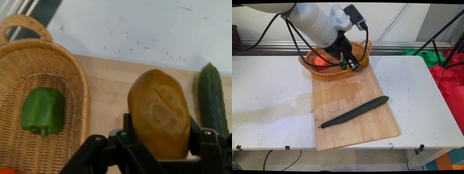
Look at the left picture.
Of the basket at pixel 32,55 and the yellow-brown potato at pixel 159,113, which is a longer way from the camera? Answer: the basket
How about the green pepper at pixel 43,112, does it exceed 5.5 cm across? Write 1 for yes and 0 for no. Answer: 1
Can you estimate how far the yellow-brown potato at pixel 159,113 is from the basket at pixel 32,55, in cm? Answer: 37.3 cm
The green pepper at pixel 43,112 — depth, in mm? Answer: 375 mm
